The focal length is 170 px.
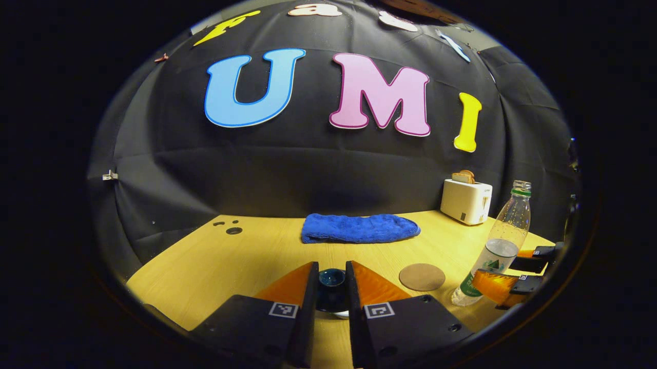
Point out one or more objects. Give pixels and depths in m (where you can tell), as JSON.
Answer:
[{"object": "bottle", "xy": [500, 241]}, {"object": "white toaster", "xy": [466, 201], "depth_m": 0.393}, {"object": "wooden table", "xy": [246, 255], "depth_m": 0.303}, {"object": "blue towel", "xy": [359, 228], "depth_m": 0.440}, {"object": "dark blue teacup lid", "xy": [331, 281], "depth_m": 0.115}, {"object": "round brown coaster", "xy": [422, 277], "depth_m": 0.211}]

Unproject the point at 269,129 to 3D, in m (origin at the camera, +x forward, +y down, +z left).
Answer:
(0.398, -0.174, 0.160)

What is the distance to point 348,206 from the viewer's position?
0.527 meters

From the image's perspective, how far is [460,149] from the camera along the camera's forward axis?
453mm

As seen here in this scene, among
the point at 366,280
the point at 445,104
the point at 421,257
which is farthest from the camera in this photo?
the point at 445,104

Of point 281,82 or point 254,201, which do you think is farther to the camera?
point 254,201

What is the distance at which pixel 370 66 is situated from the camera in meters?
0.352

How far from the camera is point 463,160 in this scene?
1.536 ft

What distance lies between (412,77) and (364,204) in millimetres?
526

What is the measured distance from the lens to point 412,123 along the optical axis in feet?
1.373

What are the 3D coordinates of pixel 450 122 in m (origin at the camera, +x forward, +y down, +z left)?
(0.418, -0.262, -0.438)

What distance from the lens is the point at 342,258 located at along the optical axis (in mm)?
316

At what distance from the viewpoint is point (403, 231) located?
371mm

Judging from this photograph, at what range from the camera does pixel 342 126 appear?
0.415 metres

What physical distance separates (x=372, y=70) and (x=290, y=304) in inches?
22.57

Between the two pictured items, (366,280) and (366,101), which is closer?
(366,280)

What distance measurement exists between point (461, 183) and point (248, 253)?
68.1cm

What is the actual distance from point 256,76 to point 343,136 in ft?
1.084
